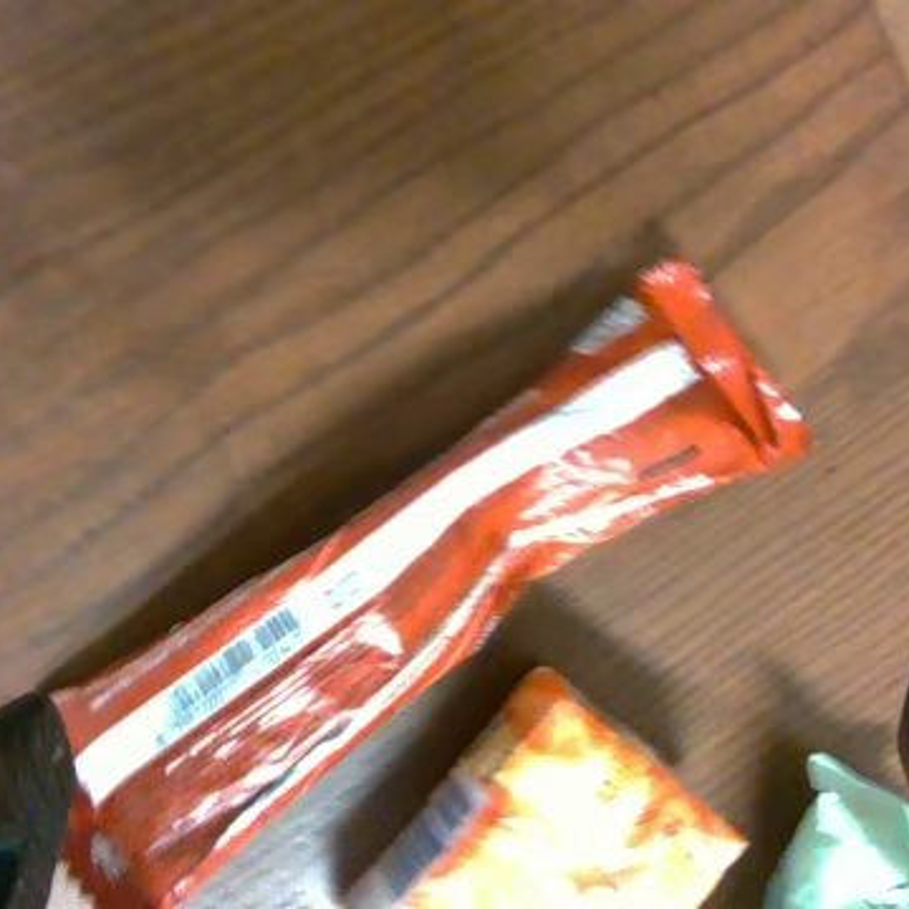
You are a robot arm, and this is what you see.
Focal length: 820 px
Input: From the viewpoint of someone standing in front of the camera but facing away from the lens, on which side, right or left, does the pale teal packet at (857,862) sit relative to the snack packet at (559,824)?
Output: right
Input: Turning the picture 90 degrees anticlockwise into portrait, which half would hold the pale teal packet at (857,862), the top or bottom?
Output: top
